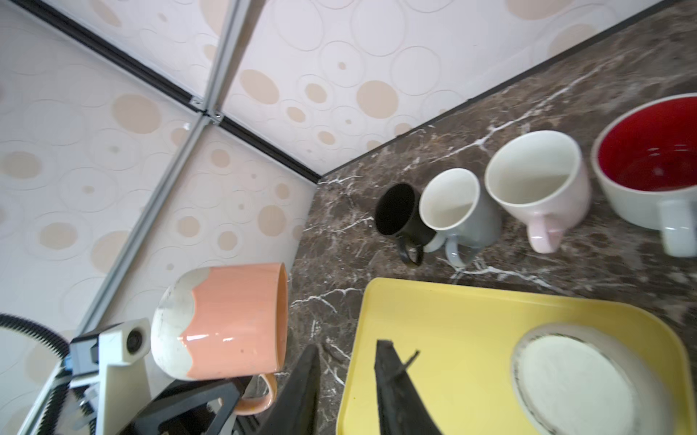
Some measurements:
3D dist point x=316, y=239 to point x=512, y=58 (centimeters)	61.2
d(point x=594, y=261, point x=628, y=96) (centimeters)	19.7
farther item, point x=316, y=239 vs point x=493, y=301	point x=316, y=239
camera-to-point x=628, y=96 distance (centimeters)	29.2
depth order point x=89, y=30 vs point x=594, y=261 - farther	point x=89, y=30
point x=512, y=58-point x=74, y=27 closer to camera	point x=512, y=58
